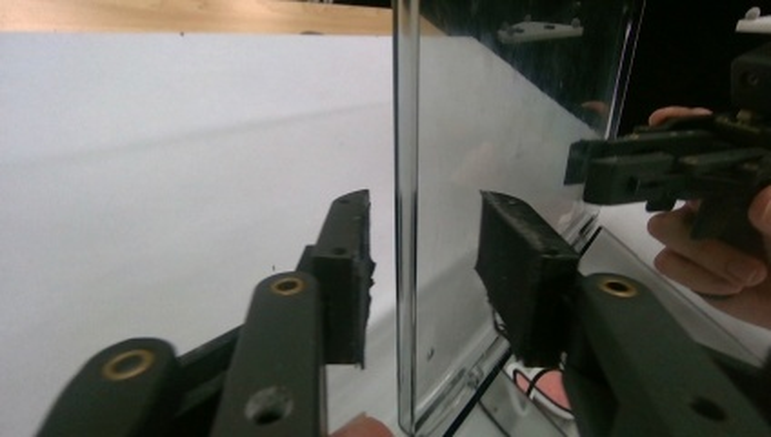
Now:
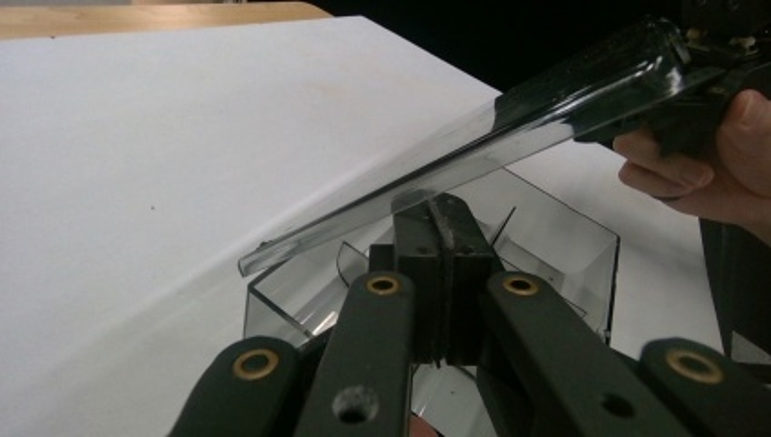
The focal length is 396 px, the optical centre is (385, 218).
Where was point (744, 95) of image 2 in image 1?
out of view
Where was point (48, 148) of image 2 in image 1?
[171, 174]
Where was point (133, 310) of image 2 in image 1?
hidden
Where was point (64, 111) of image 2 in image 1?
[188, 128]
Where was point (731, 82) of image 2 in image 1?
moved
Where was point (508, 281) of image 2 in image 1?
on the gripper
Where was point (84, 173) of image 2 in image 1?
[205, 213]
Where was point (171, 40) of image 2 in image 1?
[293, 48]
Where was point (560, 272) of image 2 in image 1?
hidden
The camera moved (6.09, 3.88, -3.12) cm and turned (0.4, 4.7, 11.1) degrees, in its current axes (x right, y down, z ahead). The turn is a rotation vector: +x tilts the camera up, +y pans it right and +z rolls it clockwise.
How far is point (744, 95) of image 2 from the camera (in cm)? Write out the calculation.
In image 1: out of view, so can't triangulate
Estimated depth ≈ 20.3 cm
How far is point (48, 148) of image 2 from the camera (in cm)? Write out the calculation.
In image 1: (171, 174)
Lens distortion: small
Corrected for the turn = (171, 174) rotated by (-0.4, -4.7, -11.1) degrees = (123, 222)
Disparity in x = 123 - 48 = 75 px
Pixels from centre = 123 - 385 = -262 px
Depth = (focal length × move right - pixels from centre × move ahead) / disparity = (396 × 6.09 - (-262) × (-3.12)) / 75 = (2411.64 - 817.44) / 75 = 1594.2 / 75 = 21.3 cm
